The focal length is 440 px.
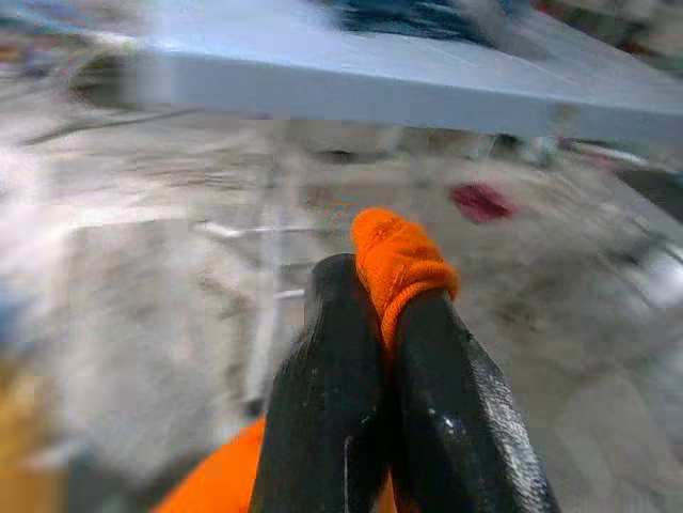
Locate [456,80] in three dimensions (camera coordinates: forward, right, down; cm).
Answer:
(42.7, 10.9, -17.1)

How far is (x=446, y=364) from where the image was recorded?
0.199 ft

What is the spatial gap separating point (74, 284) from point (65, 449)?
1.294 ft

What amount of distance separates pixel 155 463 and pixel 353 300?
2.968 feet

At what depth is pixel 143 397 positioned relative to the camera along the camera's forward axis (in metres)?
0.883

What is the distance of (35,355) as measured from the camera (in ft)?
2.924

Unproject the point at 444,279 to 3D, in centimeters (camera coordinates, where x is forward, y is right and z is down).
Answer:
(7.6, 1.7, 0.4)

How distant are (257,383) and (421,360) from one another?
36.58 inches

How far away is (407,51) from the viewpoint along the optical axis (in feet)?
1.512

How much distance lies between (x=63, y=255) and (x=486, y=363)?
1.258 meters

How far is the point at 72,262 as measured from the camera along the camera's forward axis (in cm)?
108.2

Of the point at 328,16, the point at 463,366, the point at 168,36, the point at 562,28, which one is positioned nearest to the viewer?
the point at 463,366

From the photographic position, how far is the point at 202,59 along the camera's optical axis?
0.337 meters

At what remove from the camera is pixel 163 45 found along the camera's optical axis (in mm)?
332

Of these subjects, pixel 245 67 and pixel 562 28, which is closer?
pixel 245 67

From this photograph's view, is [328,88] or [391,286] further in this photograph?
[328,88]

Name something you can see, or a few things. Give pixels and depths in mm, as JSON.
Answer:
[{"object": "orange cloth", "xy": [397, 260], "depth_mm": 74}]

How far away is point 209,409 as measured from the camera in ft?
2.942
